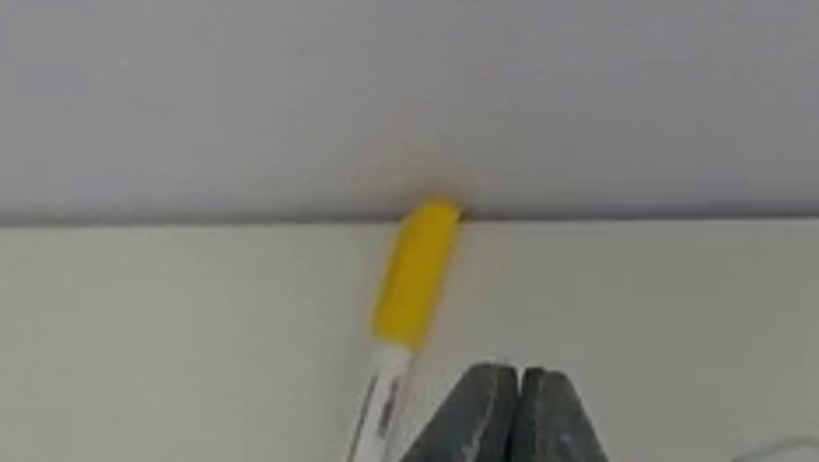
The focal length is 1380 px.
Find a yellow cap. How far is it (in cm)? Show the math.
Pixel: (428, 229)
Opposite edges: (394, 340), (437, 199)
Size in the image = √((437 − 394)² + (340 − 199)²) = 147 px
True size ≈ 3.9 cm
Distance from the camera = focal length × true size / size in the image = 1380 × 3.9 / 147 = 36.6 cm
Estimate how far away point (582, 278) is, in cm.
37.0
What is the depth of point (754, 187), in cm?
37.0
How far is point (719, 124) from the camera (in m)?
0.34
